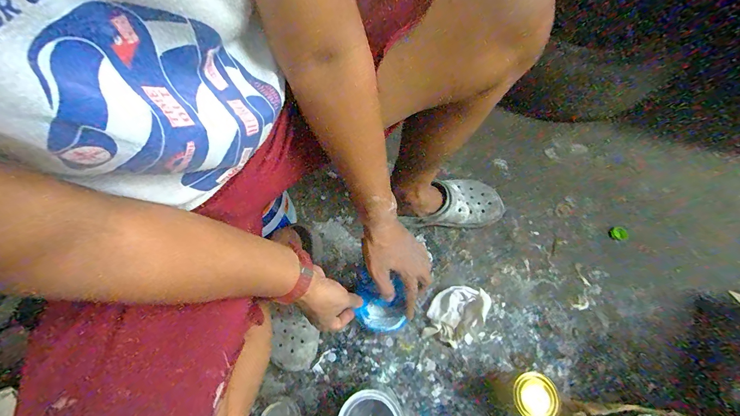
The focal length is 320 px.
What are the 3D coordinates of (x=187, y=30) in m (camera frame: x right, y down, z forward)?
(-0.133, -0.129, 0.232)

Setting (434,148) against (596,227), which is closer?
(434,148)

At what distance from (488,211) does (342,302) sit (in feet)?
1.35

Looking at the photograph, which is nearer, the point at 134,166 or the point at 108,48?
the point at 108,48

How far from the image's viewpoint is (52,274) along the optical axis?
0.22 m

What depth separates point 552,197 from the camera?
794 millimetres

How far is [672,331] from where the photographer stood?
63.2 cm

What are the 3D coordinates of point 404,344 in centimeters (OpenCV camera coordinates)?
(7.0, 28.1, 65.7)

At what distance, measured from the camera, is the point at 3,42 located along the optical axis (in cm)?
15.3

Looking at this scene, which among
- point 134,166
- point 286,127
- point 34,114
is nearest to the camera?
point 34,114

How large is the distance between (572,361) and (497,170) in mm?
446

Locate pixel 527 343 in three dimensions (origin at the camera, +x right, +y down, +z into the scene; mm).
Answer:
(329, 283, 666)

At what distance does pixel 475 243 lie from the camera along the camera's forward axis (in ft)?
2.41

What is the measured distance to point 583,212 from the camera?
2.552 ft

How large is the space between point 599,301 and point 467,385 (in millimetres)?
344

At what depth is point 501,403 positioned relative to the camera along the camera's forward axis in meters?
0.61

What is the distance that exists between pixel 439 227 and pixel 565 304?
0.32 meters

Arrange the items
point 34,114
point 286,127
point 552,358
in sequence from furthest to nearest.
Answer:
1. point 552,358
2. point 286,127
3. point 34,114

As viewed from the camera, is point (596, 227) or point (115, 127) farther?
point (596, 227)

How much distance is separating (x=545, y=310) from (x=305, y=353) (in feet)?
1.68

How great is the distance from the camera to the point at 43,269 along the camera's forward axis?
219 mm

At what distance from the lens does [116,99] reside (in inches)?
7.95

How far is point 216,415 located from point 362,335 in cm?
39.6
